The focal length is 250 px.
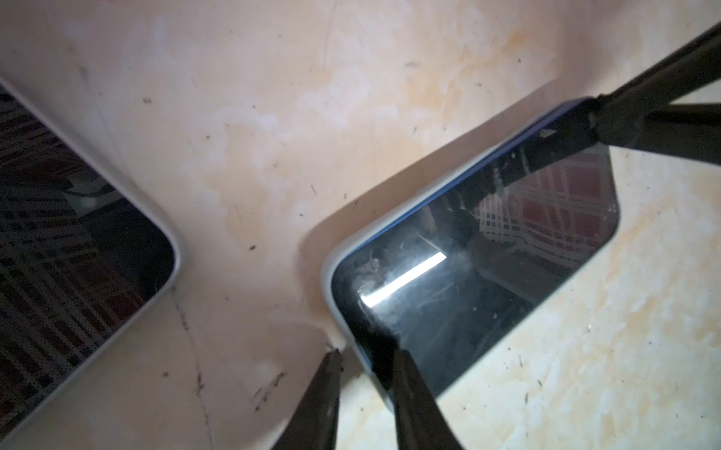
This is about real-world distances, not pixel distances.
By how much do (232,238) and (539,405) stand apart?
0.173 m

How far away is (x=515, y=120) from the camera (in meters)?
0.121

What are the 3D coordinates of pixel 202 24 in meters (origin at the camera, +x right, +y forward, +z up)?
(-0.052, 0.081, 0.059)

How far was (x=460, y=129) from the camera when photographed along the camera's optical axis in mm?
112

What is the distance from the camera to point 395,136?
0.103m

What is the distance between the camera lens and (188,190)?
0.082 meters

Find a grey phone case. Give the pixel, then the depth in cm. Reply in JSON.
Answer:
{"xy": [327, 284], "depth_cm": 8.8}

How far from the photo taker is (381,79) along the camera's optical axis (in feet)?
0.326

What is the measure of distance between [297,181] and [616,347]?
0.686ft

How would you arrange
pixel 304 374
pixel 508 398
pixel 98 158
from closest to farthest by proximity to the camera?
pixel 98 158
pixel 304 374
pixel 508 398

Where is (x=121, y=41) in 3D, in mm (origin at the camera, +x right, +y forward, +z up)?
(-72, 75, 50)

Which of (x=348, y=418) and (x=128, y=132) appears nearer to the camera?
(x=128, y=132)

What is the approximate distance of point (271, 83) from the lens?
8.8 cm

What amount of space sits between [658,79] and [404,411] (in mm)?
139

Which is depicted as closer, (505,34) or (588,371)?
(505,34)

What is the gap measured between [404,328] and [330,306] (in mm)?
30

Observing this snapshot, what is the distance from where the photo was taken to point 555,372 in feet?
0.460

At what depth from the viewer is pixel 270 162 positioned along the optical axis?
8.9 cm
